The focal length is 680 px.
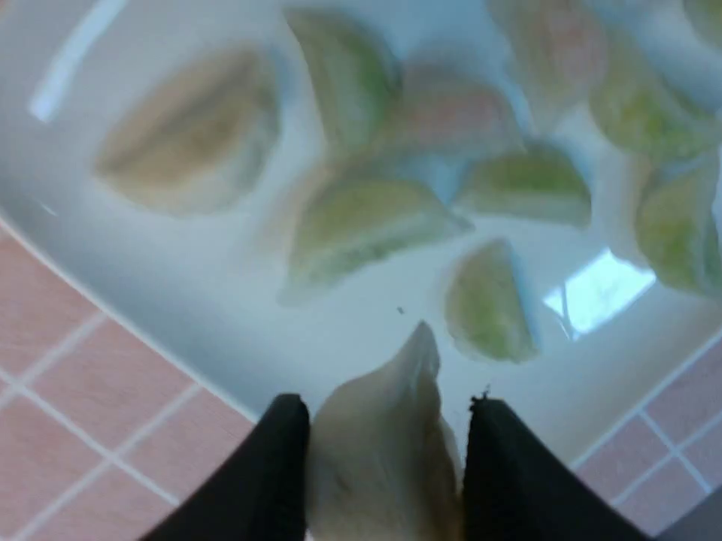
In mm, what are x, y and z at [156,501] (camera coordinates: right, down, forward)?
(-68, 77, 228)

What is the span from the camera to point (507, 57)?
0.647 feet

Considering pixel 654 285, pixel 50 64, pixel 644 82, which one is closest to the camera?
pixel 50 64

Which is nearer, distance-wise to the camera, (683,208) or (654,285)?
(683,208)

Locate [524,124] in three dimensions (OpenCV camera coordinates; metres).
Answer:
(0.049, -0.043, 0.201)

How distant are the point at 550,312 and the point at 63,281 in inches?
6.03

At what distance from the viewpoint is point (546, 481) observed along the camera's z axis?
8.6 centimetres

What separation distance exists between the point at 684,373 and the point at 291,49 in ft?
0.612

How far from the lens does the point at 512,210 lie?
0.687ft

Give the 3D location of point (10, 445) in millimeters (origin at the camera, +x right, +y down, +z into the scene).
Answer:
(-107, 54, 211)

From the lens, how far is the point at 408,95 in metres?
0.184

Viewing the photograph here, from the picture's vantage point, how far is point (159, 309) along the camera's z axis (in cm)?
19.4

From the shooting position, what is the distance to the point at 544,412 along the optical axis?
236 mm

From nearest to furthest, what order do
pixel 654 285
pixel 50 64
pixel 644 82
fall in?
pixel 50 64 < pixel 644 82 < pixel 654 285

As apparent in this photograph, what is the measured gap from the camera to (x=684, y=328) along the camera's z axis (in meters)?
0.232

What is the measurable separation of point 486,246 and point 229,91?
9.0 centimetres

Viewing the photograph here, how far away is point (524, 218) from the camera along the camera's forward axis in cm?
21.4

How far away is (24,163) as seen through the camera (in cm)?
17.4

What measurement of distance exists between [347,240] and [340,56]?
52 mm

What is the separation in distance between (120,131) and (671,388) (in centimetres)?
21.3

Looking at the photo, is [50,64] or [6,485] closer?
[50,64]

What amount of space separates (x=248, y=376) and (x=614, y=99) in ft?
0.455

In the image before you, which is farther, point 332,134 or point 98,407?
point 98,407
